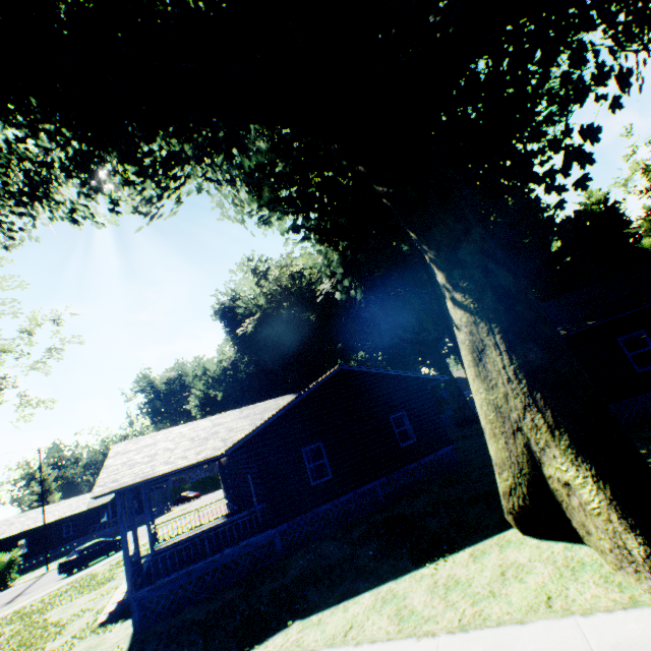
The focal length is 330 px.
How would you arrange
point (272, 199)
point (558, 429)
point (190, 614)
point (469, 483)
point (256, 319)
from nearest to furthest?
point (558, 429), point (190, 614), point (469, 483), point (272, 199), point (256, 319)

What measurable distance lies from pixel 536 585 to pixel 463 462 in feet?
39.8

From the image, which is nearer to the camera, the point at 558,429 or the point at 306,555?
the point at 558,429

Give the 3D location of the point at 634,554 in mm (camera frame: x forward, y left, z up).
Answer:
(5531, -5246, -3898)

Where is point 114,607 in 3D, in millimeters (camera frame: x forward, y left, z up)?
(12586, 8161, -10914)

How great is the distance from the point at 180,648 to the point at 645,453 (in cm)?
1507

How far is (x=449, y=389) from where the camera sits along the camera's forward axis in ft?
106

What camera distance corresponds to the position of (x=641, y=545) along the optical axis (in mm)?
5523

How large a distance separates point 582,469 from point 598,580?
1860mm

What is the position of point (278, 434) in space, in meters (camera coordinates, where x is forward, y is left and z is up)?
(14.54, 2.11, -4.88)

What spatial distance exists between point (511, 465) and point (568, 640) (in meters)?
3.89

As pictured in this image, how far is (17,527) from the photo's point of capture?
1586 inches

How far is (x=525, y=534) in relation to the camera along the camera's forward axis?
27.1ft

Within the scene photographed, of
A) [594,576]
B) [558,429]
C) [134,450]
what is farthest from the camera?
[134,450]

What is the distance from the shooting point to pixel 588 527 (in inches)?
255

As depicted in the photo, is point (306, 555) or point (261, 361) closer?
point (306, 555)

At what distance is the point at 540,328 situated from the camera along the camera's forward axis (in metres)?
8.32

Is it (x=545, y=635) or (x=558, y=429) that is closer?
(x=545, y=635)

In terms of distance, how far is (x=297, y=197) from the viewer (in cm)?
1700

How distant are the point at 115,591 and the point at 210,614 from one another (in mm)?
10439

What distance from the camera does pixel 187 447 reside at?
1423 centimetres

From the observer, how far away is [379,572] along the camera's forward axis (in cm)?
896

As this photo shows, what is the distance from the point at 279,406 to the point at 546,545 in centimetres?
1325
